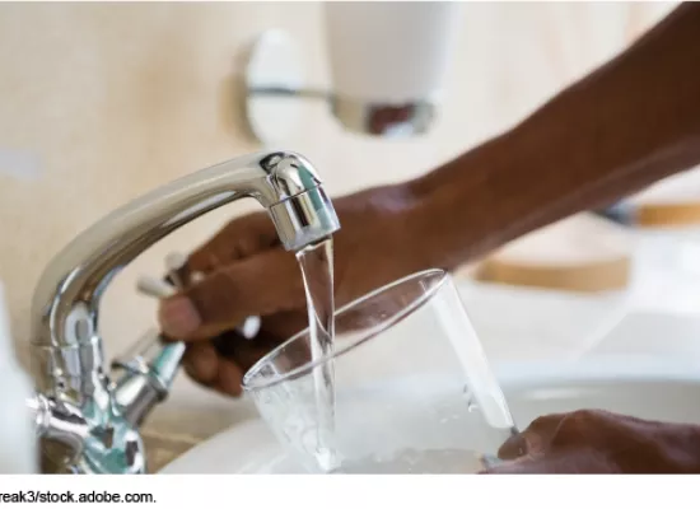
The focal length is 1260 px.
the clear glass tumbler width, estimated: 0.09 metres.
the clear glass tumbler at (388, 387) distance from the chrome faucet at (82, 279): 0.12 metres.
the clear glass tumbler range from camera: 0.49 metres.
